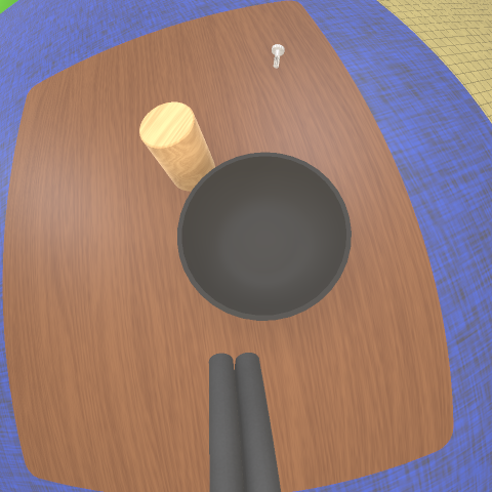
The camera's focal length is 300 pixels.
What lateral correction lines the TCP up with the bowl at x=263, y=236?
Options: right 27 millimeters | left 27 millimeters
right 27 millimeters
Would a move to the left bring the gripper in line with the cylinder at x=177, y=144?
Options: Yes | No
Yes
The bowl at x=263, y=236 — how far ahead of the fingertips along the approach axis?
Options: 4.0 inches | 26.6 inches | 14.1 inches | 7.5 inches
4.0 inches
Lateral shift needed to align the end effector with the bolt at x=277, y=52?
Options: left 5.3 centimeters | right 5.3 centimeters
right 5.3 centimeters
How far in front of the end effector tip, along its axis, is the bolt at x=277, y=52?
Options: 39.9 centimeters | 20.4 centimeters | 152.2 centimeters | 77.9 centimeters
20.4 centimeters
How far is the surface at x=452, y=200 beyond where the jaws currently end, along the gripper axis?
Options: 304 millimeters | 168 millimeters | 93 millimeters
93 millimeters
